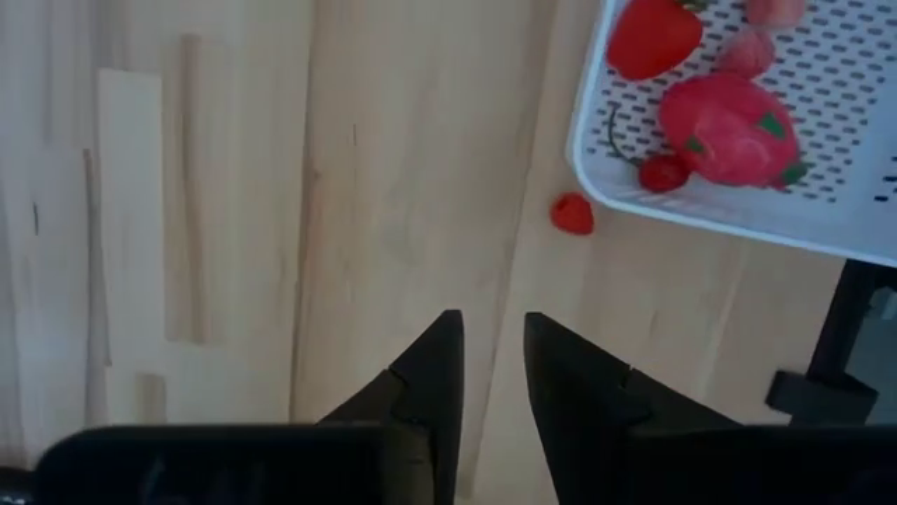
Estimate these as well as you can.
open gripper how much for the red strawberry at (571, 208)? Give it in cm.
2.5
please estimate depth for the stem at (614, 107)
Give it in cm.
26.1
